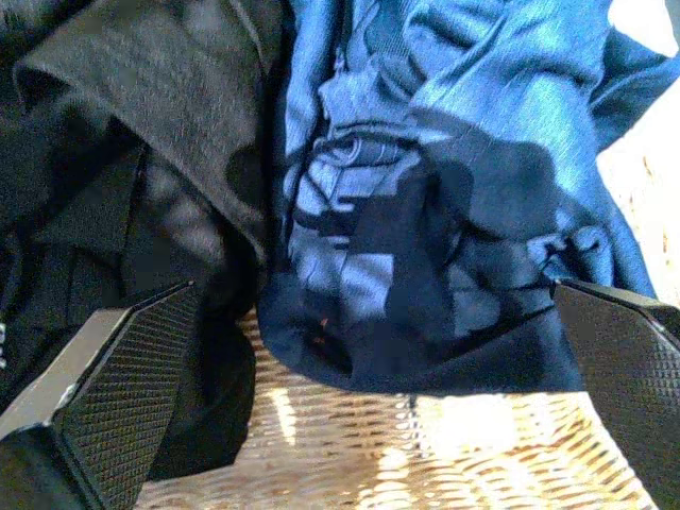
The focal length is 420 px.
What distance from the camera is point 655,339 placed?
0.07 meters

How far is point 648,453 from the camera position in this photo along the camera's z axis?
0.253 ft

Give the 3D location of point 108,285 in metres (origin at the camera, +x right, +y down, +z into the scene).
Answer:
(-0.093, 0.013, 0.168)

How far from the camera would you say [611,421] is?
86 mm

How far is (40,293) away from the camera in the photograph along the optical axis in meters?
0.17

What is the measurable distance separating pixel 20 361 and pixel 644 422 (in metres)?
0.21

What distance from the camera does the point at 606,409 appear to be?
0.09 metres

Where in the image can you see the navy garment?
[446,181]

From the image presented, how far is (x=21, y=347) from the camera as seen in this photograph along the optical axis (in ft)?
0.56

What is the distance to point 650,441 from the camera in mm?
77

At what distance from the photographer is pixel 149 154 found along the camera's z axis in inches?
6.63

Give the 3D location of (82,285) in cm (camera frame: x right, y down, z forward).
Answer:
(-10.3, 1.3, 16.7)
